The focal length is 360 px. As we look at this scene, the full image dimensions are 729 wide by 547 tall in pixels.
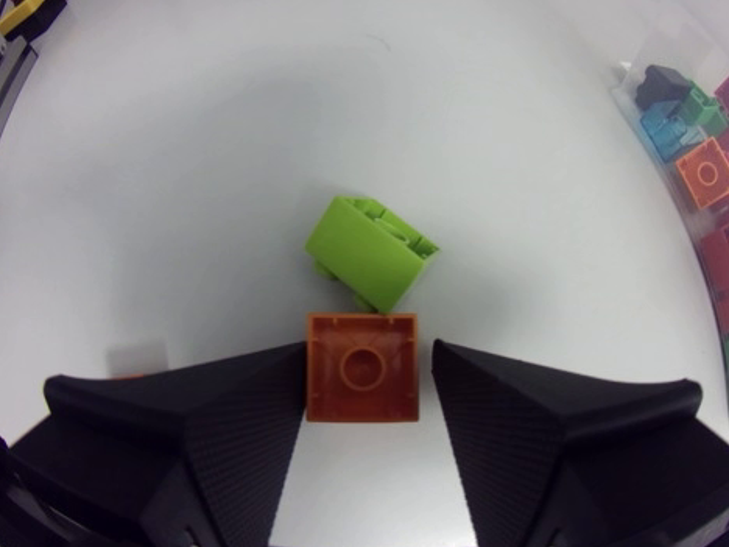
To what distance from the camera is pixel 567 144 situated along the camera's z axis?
0.483ft

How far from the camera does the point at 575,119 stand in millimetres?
153

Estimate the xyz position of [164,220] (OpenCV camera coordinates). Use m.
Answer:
(-0.086, -0.022, 0.134)

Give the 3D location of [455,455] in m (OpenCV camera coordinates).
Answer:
(0.028, 0.058, 0.099)

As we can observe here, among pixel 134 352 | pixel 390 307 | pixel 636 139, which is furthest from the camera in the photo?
pixel 636 139

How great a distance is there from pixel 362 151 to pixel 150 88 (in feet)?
0.451

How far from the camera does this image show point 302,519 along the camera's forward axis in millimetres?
102

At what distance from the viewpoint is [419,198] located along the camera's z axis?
0.137 metres

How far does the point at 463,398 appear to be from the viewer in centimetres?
9.2

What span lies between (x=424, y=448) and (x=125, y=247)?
0.477 feet

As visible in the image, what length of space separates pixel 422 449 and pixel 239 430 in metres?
0.068

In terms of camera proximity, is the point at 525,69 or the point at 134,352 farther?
the point at 525,69

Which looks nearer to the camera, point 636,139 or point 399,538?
point 399,538

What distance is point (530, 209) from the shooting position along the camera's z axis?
0.136 metres

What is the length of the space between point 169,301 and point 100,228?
0.192ft

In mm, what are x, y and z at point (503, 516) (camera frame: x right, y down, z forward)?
(32, 57, 64)

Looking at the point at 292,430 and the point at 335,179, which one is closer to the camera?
the point at 292,430

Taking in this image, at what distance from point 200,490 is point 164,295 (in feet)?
0.306

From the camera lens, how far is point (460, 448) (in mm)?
95

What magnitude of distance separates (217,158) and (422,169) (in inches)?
3.56

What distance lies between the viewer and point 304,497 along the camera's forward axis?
0.105 meters

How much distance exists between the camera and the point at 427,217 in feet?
0.441

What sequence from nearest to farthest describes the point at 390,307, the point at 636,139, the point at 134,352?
the point at 390,307, the point at 134,352, the point at 636,139
